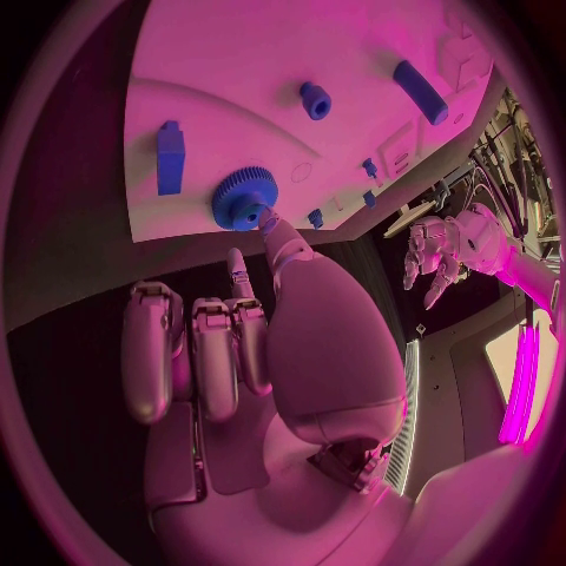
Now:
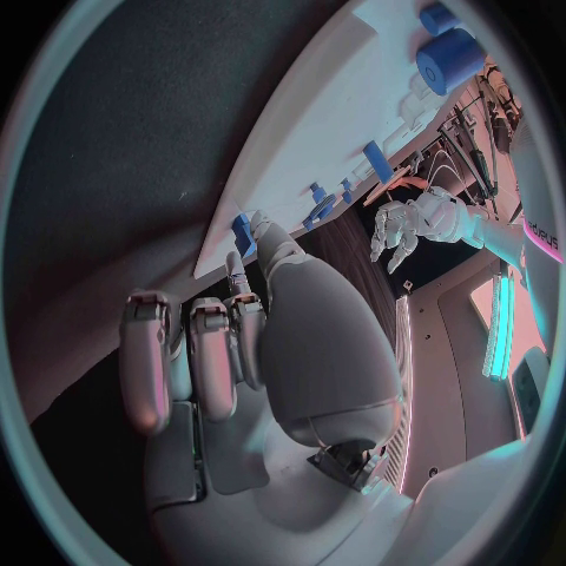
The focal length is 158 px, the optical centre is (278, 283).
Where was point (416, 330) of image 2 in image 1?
[425, 379]
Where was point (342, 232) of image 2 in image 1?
[358, 260]
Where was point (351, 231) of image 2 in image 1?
[368, 261]
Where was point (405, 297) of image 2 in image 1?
[416, 342]
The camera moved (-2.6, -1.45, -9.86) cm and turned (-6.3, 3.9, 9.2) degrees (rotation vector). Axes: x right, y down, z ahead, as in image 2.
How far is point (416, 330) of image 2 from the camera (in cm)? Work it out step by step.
Match in image 1: (425, 379)
Lens distortion: too large to triangulate
Depth by eye: about 162.6 cm
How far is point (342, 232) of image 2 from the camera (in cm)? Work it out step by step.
Match in image 1: (358, 260)
Lens distortion: too large to triangulate
Depth by eye: about 151.4 cm
